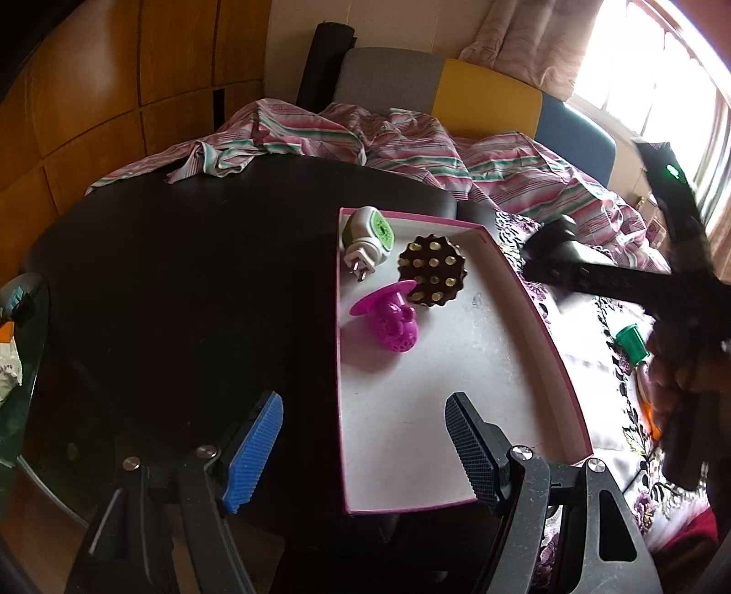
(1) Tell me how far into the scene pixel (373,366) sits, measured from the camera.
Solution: 0.212 metres
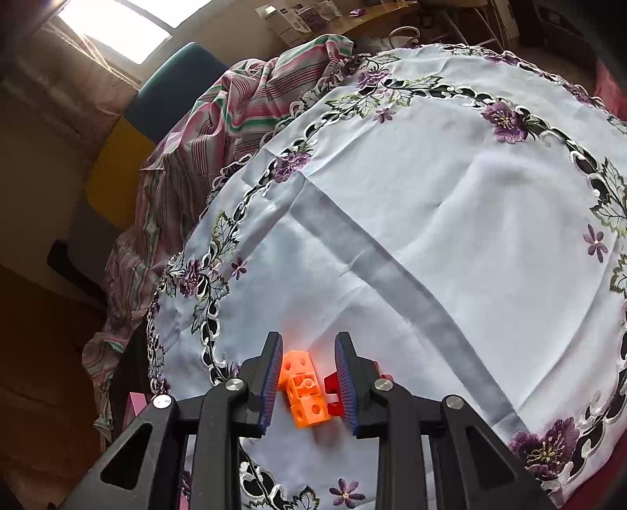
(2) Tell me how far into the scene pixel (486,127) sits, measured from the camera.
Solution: 0.158 metres
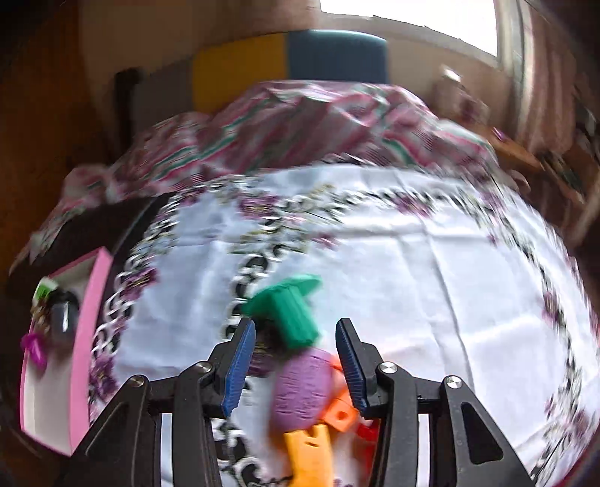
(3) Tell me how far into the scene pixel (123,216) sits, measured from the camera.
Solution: 0.389 metres
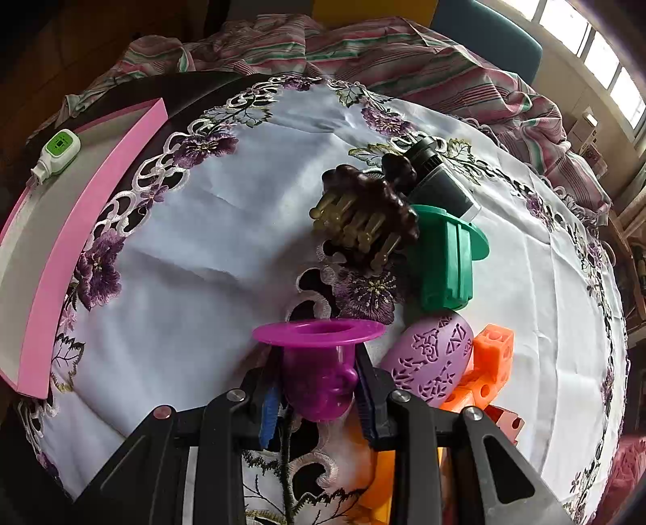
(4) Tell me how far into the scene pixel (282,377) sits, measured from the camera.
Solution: 0.101 metres
